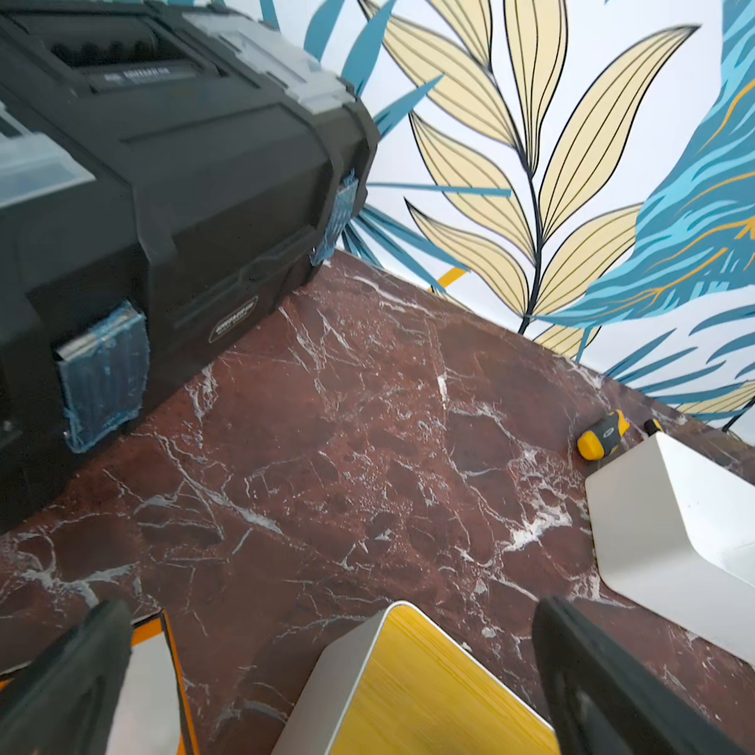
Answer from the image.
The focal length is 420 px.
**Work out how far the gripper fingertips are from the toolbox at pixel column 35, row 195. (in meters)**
0.179

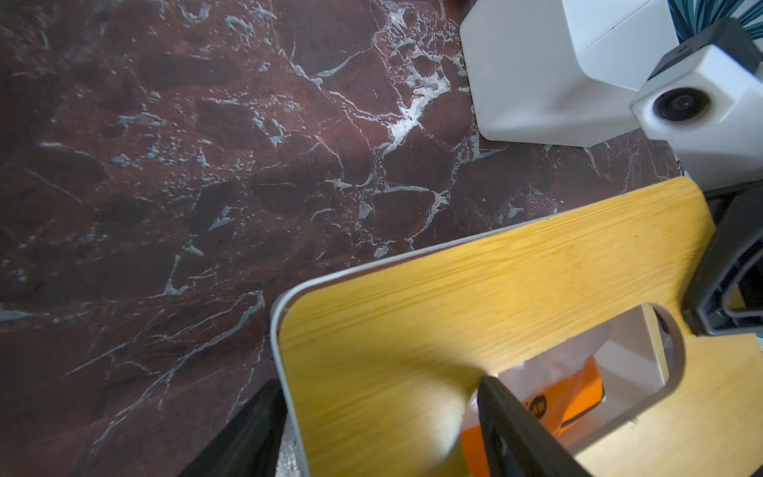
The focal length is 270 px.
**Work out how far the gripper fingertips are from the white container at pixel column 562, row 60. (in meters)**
0.231

